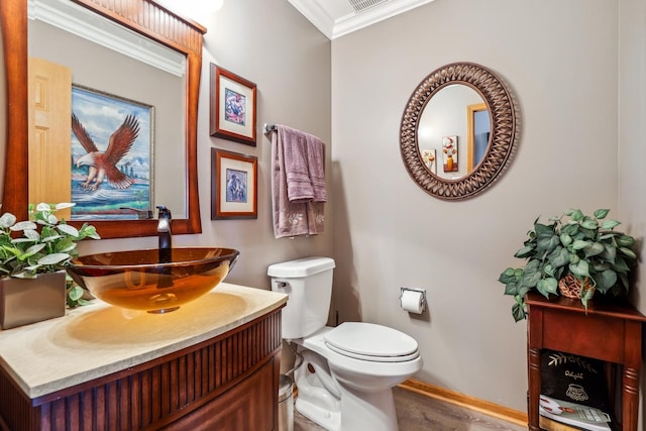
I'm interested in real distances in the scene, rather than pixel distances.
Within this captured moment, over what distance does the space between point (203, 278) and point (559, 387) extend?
155 cm

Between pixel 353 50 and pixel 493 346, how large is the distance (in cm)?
209

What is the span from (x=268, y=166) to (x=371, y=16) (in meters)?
1.29

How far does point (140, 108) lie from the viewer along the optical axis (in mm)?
1108

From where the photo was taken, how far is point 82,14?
0.96 meters

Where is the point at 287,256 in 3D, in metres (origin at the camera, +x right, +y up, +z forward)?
(-0.22, -0.25, 1.80)

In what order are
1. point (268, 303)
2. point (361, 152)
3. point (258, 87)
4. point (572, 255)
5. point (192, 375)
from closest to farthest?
point (192, 375) < point (268, 303) < point (572, 255) < point (258, 87) < point (361, 152)

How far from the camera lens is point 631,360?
102 cm

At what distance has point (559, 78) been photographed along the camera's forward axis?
1.50 metres

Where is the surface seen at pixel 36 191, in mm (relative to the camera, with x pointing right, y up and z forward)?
(-831, 70, 871)

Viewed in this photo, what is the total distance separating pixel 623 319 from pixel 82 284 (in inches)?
64.4

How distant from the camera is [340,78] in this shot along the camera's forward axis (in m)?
2.20

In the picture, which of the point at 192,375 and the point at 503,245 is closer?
the point at 192,375

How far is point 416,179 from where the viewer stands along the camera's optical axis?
1.87 meters

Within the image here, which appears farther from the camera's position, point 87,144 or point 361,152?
point 361,152

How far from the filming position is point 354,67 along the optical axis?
2.13 m

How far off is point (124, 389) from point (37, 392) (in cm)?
13

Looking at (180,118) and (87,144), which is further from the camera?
(180,118)

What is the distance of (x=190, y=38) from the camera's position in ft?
4.11

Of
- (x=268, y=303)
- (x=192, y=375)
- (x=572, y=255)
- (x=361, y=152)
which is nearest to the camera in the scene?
(x=192, y=375)

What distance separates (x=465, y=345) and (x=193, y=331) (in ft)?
5.35

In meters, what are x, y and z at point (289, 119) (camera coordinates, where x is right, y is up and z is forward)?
(-0.21, 0.58, 1.83)

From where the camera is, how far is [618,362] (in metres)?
1.05
